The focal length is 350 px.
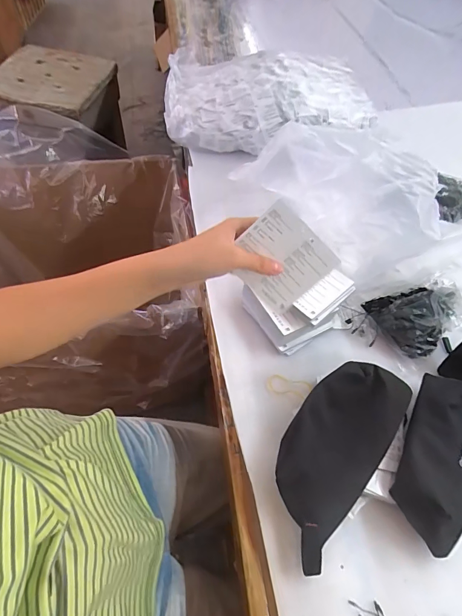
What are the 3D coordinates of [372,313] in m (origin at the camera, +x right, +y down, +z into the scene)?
(0.197, 0.008, 0.486)

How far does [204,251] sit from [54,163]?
2.389 feet

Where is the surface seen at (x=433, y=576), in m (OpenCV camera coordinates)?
(0.205, 0.272, 0.355)

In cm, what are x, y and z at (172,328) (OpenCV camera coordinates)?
(-11.6, 4.0, 69.1)

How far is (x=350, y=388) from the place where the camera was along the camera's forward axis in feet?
1.251

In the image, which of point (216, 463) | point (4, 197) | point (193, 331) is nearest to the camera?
point (216, 463)

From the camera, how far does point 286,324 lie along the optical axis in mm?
447

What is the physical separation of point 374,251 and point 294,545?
355 mm

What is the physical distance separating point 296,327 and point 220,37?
3.259 feet

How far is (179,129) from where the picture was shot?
2.342 ft

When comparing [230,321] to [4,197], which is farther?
[4,197]

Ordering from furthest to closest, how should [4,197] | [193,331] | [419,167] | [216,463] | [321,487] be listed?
[4,197], [193,331], [216,463], [419,167], [321,487]

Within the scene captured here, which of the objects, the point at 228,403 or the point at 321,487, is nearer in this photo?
the point at 321,487

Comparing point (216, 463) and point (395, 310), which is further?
point (216, 463)

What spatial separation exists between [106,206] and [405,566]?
36.79 inches

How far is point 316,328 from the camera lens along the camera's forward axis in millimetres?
490

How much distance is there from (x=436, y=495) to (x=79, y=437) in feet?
1.200

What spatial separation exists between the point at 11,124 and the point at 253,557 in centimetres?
99.3

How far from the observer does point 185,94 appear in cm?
74.8

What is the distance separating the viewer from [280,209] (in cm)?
33.6

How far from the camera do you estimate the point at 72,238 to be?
3.095 ft

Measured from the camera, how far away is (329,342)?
489 mm

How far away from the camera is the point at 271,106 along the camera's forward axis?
2.132ft
